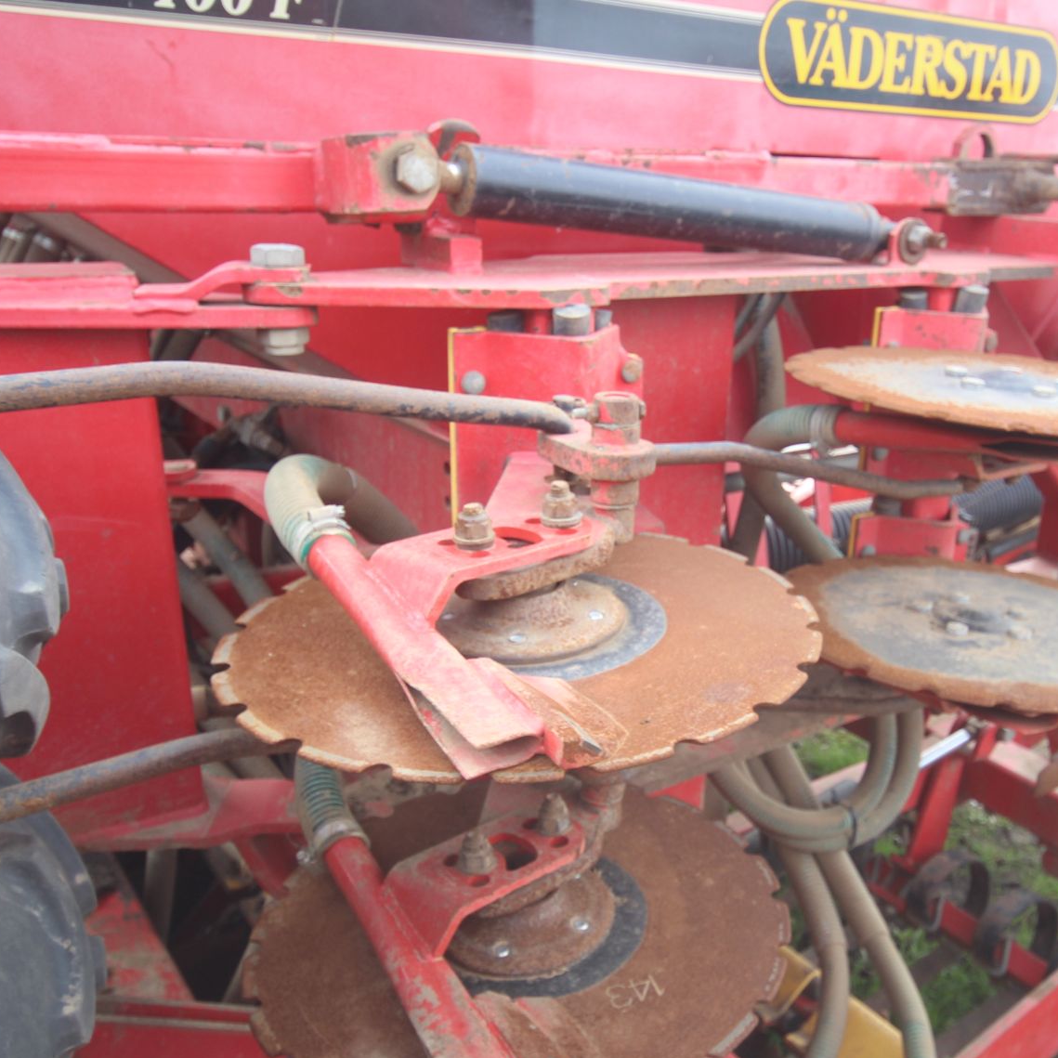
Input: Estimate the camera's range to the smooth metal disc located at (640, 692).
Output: 85.5 cm.
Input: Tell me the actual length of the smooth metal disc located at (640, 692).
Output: 40.1 cm.
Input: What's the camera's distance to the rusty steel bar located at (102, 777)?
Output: 88.7 cm.
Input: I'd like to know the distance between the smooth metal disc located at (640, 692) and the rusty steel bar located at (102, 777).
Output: 37.0 cm.
